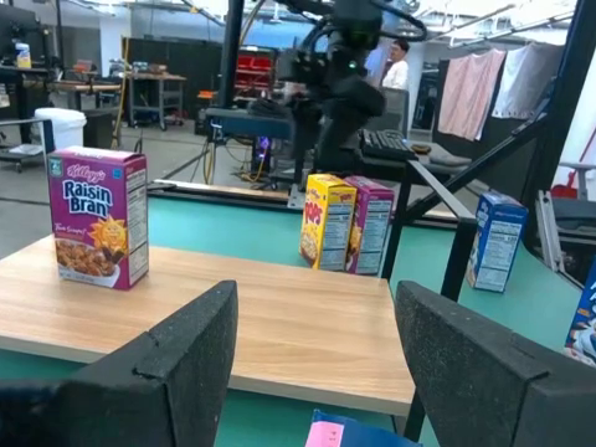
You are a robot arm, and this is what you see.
Of point (147,114) and the shelf at pixel (297,329), the shallower in depth is the shelf at pixel (297,329).
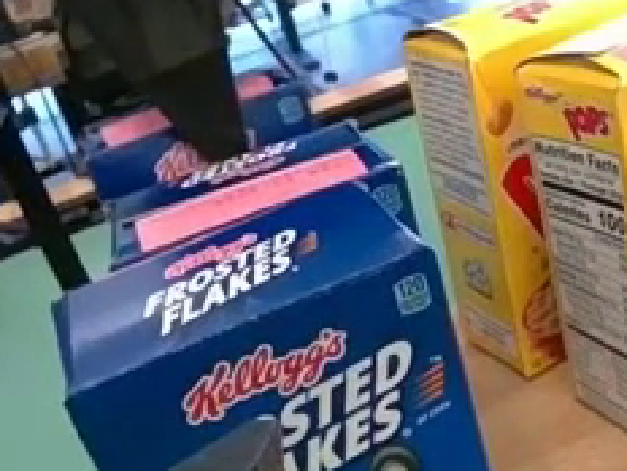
Of point (314,31) and point (212,242), the shallower in depth is point (212,242).
